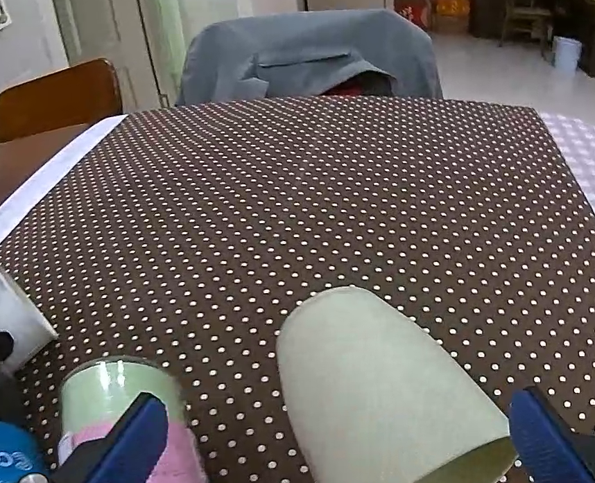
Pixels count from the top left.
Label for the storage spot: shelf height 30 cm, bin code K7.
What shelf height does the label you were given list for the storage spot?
The label lists a shelf height of 30 cm.
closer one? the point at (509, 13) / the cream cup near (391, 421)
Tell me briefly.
That would be the cream cup near (391, 421).
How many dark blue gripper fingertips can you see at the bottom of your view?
I can see two dark blue gripper fingertips.
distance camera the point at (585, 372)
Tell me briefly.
About 19.6 centimetres from the camera.
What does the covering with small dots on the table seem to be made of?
Printed fabric
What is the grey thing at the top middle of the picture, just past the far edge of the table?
It looks like a chair with a grey jacket or cover draped over its back.
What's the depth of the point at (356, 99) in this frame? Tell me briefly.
Maybe 53.8 centimetres.
